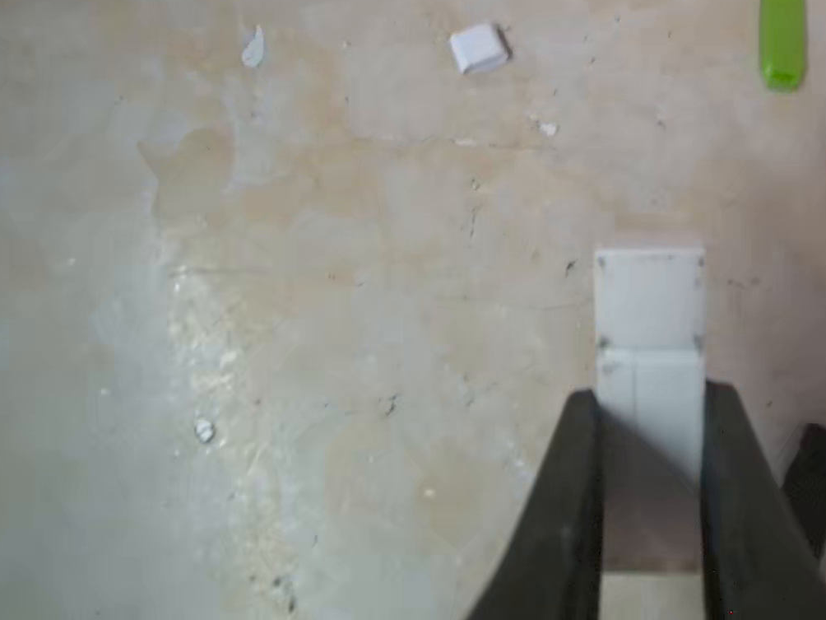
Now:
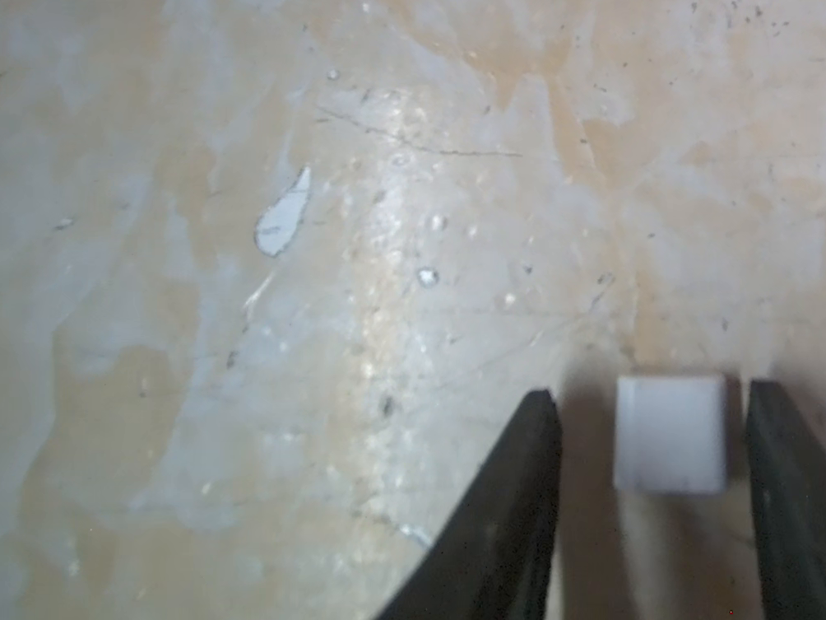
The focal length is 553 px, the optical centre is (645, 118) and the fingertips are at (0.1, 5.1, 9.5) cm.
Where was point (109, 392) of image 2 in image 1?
[187, 154]
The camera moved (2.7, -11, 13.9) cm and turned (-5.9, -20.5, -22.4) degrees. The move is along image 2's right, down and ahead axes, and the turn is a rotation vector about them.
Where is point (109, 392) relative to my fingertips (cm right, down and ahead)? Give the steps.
Match in image 1: (187, 154)
Lens distortion: small
Without the rotation = (187, 154) rotated by (5.9, 20.5, 22.4) degrees = (472, -16)
Shift in y = -16 - 392 = -408 px
Pixels from centre = -16 - 118 = -134 px
Depth = (focal length · move down - pixels from centre · move ahead) / shift = (553 · (-11) - (-134) · 13.9) / (-408) = (-6083 - (-1862.6)) / (-408) = -4220.4 / (-408) = 10.3 cm
Right of the camera ≈ -10.0 cm
Down from the camera ≈ 4.8 cm
From the fingertips = (right, down, depth) - fingertips = (-10.0, 4.8, 10.3) - (0.1, 5.1, 9.5) = (-10.1, -0.3, 0.8) cm
Between the fingers? no
